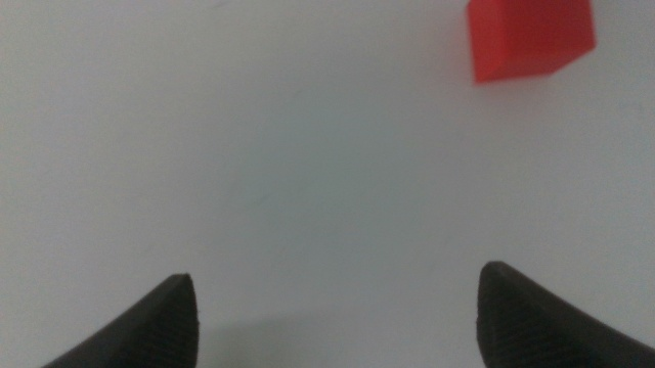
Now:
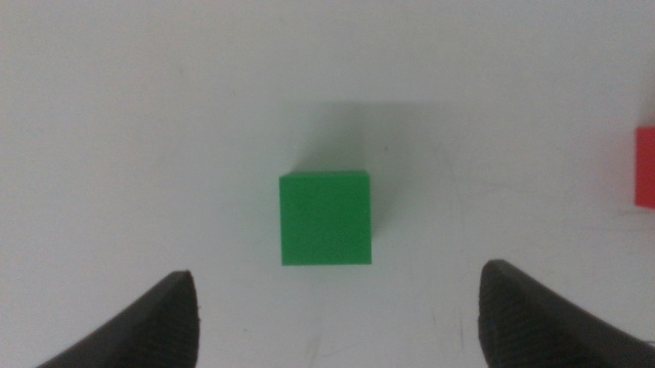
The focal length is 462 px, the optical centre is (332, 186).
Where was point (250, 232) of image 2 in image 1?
out of view
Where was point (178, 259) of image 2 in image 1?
out of view
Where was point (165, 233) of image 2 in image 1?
out of view
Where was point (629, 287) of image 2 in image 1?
out of view
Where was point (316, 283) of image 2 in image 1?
out of view
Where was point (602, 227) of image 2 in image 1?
out of view
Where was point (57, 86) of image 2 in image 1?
out of view
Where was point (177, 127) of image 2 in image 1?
out of view
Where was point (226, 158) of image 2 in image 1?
out of view
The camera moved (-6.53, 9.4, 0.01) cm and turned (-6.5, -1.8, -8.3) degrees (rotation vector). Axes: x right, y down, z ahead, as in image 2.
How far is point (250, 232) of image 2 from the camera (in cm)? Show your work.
Match in image 1: out of view, so can't triangulate
Depth ≈ 29.8 cm
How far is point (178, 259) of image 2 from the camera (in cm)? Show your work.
Match in image 1: out of view, so can't triangulate
Depth ≈ 30.0 cm
